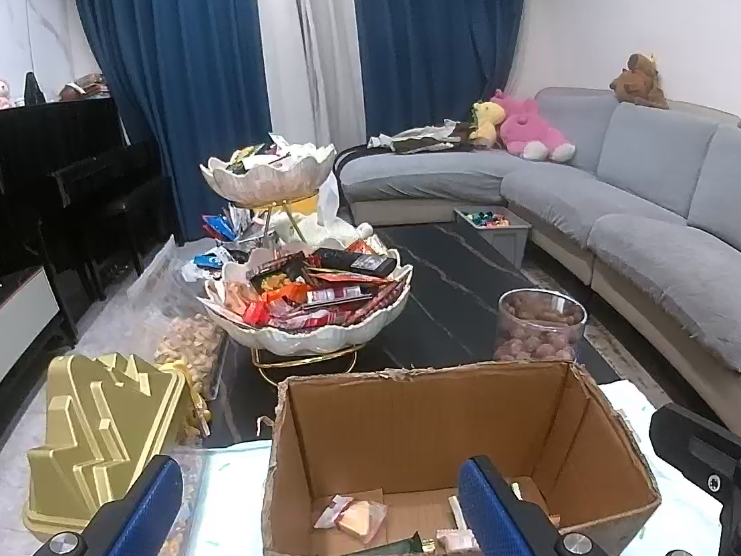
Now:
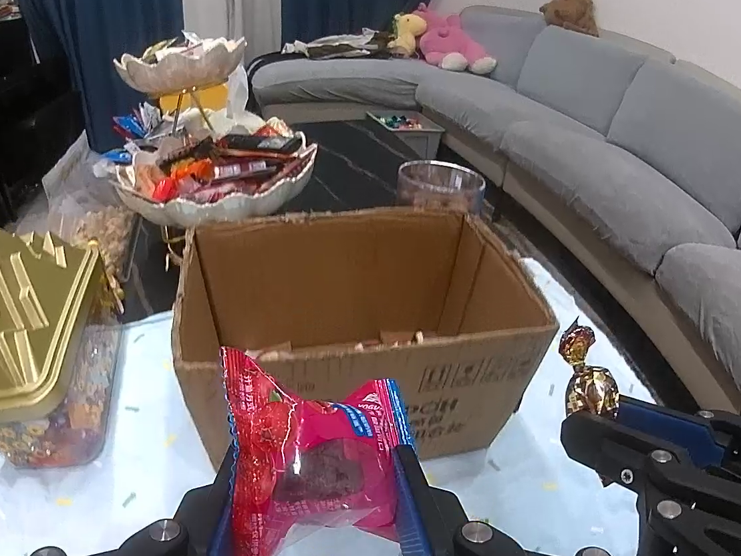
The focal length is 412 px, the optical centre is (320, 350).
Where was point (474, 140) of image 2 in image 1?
[561, 236]
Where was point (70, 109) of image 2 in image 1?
[160, 194]
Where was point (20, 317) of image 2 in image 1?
[99, 449]
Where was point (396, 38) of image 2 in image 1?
[477, 128]
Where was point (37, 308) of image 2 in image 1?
[117, 442]
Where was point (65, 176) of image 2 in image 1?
[151, 286]
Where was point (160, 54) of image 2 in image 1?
[247, 162]
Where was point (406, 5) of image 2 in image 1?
[483, 92]
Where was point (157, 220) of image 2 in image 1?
[247, 343]
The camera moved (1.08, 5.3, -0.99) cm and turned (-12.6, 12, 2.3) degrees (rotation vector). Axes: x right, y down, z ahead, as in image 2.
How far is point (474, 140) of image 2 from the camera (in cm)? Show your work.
Same point in image 1: (561, 236)
Lens distortion: too large to triangulate
Depth ≈ 134.2 cm
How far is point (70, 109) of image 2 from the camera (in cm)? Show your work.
Same point in image 1: (160, 194)
Lens distortion: too large to triangulate
Depth ≈ 169.3 cm
